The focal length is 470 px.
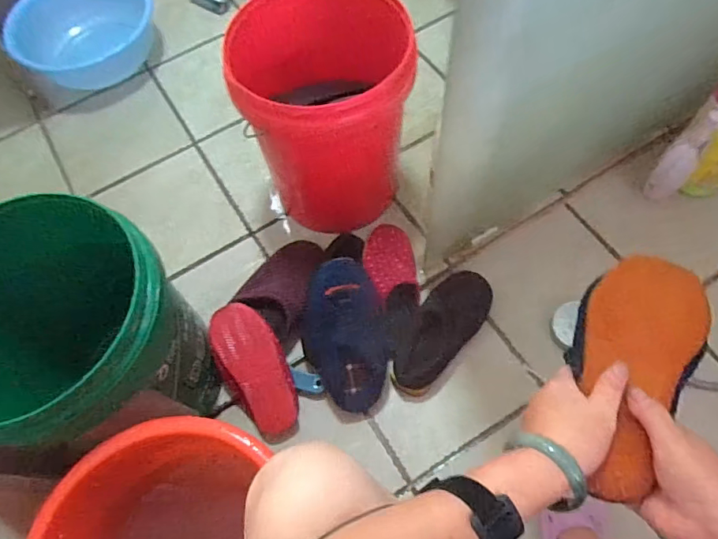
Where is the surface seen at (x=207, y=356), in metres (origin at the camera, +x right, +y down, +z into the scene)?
(-0.264, 0.153, 0.815)

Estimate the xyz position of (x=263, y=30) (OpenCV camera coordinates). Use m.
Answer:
(-0.149, -0.369, 0.758)

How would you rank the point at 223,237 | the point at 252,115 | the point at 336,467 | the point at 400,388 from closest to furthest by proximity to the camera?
the point at 336,467 → the point at 252,115 → the point at 400,388 → the point at 223,237

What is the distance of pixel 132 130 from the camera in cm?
118.4

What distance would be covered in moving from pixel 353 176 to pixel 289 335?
0.313m

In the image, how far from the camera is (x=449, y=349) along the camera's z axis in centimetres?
87.8

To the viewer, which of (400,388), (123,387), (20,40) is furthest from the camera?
(20,40)

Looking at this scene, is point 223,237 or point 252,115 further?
point 223,237

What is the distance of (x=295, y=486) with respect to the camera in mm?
352

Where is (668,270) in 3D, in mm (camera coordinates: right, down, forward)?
(310, 2, 484)

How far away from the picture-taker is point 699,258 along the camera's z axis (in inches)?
36.83

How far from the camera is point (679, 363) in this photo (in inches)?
16.66

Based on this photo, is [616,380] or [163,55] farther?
[163,55]

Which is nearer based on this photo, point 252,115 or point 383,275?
point 252,115

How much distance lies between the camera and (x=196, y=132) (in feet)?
3.795

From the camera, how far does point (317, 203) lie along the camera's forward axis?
0.972m

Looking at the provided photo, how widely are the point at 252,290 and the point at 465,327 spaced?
40.3 cm

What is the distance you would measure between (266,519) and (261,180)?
841 mm

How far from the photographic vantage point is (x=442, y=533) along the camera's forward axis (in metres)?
0.301

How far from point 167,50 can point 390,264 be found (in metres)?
0.883

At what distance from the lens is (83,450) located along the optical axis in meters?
0.587

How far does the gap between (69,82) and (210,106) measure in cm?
36.0

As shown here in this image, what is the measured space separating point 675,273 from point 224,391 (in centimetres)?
71.6
